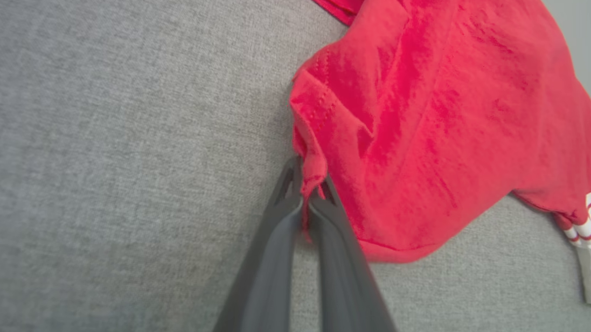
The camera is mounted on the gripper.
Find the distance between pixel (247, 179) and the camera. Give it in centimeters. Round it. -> 11
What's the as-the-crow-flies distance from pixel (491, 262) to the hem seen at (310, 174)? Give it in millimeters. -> 136
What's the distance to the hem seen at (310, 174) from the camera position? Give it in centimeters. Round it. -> 9
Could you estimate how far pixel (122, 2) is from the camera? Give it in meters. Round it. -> 0.11
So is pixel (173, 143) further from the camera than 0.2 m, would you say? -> no
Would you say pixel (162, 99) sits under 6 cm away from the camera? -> no
